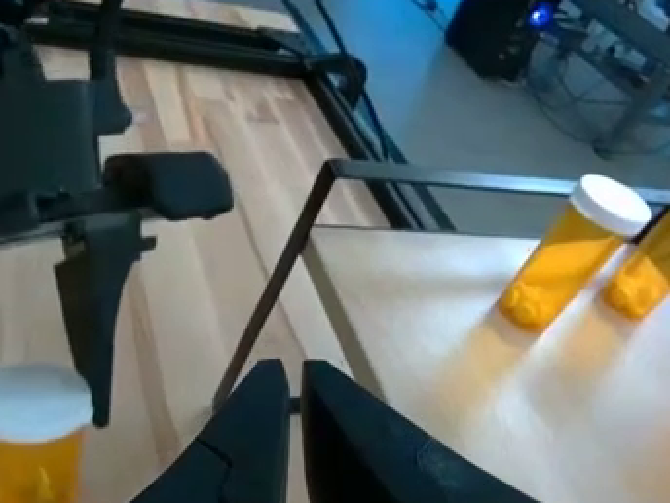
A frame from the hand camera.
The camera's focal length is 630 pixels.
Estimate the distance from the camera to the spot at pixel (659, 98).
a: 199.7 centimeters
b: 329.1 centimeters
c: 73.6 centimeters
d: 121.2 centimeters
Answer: b: 329.1 centimeters
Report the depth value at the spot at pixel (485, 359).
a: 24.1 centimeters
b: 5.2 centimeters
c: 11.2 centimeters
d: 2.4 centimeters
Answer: a: 24.1 centimeters
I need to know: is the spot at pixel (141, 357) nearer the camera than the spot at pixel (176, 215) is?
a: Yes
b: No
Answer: b: No
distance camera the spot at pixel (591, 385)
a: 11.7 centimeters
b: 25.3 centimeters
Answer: b: 25.3 centimeters
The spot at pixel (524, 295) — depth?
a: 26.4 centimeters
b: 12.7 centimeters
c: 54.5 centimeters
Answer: a: 26.4 centimeters
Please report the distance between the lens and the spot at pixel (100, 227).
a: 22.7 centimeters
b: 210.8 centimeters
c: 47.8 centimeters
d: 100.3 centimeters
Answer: a: 22.7 centimeters
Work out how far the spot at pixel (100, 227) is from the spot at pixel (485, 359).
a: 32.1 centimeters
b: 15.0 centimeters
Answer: b: 15.0 centimeters
